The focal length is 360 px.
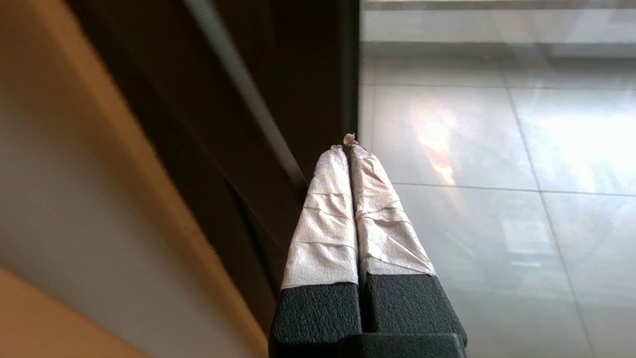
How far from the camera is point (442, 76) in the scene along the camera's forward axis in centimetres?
185.6

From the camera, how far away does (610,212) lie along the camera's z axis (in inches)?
49.93

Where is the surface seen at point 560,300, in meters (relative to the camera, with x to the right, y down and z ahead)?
(0.723, 0.364, 1.077)

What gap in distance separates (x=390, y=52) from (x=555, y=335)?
1.53 m

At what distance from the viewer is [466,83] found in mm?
1807

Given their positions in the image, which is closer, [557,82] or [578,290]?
[578,290]

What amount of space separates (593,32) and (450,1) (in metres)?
0.70

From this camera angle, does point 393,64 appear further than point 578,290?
Yes

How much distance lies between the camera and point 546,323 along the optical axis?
103.9cm

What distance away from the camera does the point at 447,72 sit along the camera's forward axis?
1871 mm

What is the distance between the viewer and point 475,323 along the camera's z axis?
106.6cm

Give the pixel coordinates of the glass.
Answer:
[513,169]

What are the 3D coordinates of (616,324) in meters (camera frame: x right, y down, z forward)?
(0.846, 0.413, 1.024)

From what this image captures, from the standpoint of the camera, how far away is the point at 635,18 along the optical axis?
1680mm

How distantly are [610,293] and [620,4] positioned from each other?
1.37m

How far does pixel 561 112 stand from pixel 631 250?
70.3 centimetres

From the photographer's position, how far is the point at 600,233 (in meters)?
1.22
